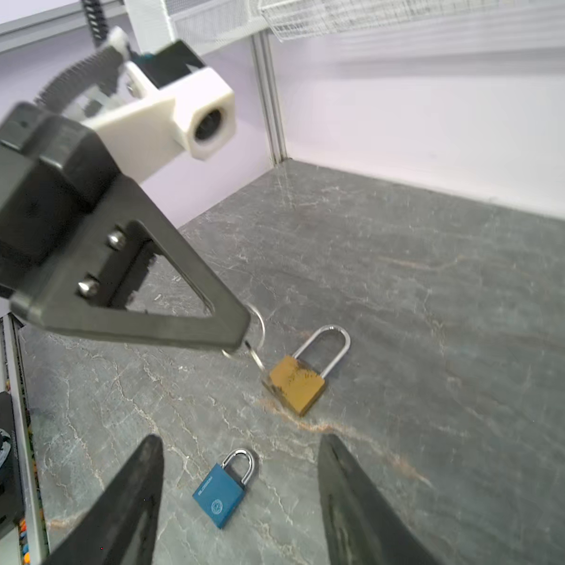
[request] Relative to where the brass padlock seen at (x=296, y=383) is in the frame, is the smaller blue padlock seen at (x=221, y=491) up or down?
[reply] down
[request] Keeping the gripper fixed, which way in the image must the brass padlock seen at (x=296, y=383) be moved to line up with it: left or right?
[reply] left
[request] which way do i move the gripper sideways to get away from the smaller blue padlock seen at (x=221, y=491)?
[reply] right
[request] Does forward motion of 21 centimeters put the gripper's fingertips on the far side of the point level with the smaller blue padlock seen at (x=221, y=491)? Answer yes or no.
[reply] yes
